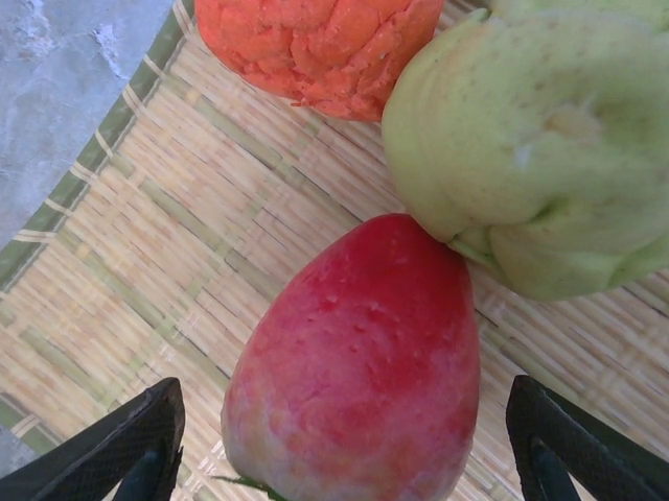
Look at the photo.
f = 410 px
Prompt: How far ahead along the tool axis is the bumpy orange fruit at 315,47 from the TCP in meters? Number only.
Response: 0.023

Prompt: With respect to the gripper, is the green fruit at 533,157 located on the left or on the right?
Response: right

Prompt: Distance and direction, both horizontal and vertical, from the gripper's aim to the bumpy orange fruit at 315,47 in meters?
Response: 0.007 to the left, then 0.074 up

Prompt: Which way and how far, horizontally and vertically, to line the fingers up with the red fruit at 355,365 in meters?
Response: 0.001 to the right, then 0.018 up

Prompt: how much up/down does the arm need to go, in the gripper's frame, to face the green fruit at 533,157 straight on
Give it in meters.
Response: 0.058 up

